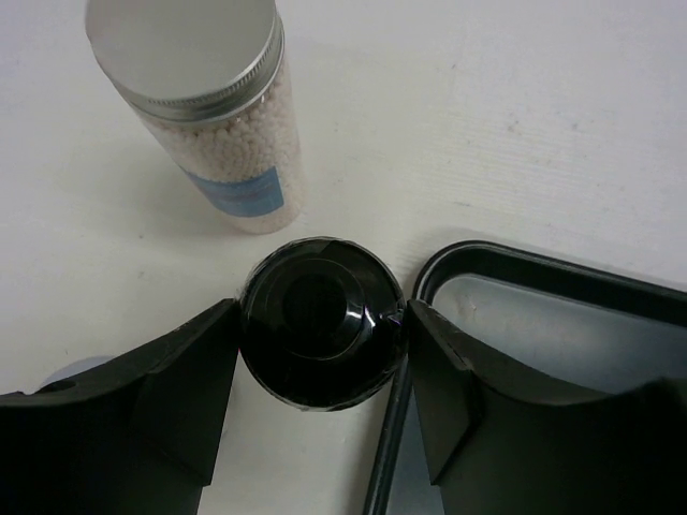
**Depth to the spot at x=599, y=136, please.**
Around 0.284 m.

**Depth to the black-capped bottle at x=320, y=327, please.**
Around 0.129 m.

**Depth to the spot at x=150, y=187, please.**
Around 0.271 m.

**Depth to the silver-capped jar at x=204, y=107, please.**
Around 0.127 m.

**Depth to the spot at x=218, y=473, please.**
Around 0.239 m.

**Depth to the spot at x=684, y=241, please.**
Around 0.271 m.

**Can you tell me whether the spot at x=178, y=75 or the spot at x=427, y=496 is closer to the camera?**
The spot at x=178, y=75.

